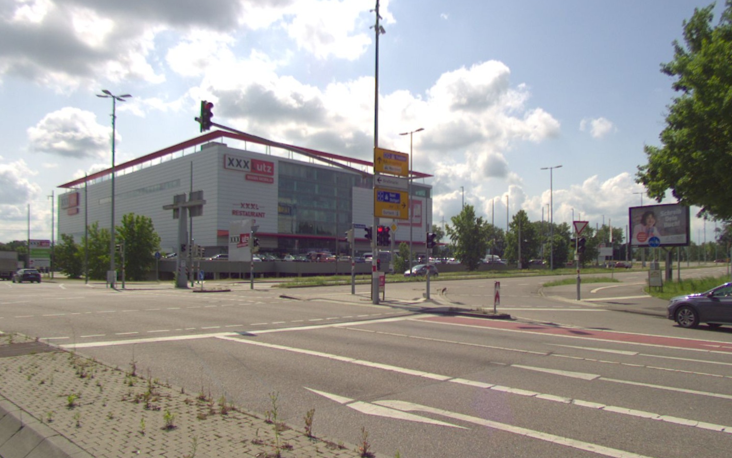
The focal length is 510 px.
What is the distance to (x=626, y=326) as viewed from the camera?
1458 centimetres

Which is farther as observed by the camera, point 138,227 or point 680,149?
point 138,227

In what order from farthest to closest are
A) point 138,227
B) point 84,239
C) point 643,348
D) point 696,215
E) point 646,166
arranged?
point 84,239, point 138,227, point 696,215, point 646,166, point 643,348

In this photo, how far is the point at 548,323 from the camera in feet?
49.3

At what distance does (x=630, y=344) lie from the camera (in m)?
10.8

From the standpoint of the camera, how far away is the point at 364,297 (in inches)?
955

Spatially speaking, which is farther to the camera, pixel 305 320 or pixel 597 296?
pixel 597 296

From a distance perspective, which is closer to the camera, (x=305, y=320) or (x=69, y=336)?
(x=69, y=336)

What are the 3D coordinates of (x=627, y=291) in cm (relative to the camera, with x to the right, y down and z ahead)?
(1494, 345, 2873)

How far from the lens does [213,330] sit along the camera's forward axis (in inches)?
467

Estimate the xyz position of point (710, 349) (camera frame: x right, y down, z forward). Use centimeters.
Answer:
(692, 236, 998)

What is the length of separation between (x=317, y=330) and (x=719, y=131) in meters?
20.5

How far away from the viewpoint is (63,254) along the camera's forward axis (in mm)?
77523

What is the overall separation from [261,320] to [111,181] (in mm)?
30843

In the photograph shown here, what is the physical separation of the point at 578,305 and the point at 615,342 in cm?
1238

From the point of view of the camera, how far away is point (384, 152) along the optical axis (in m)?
21.5

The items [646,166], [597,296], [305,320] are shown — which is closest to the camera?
[305,320]

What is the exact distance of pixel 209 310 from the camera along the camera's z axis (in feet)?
58.9

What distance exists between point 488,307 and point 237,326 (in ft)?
36.7

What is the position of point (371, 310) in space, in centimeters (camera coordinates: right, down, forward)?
(21, 286, 1840)

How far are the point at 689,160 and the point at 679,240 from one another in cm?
1514

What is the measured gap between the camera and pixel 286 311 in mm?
17358

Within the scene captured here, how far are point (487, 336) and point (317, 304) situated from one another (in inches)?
403
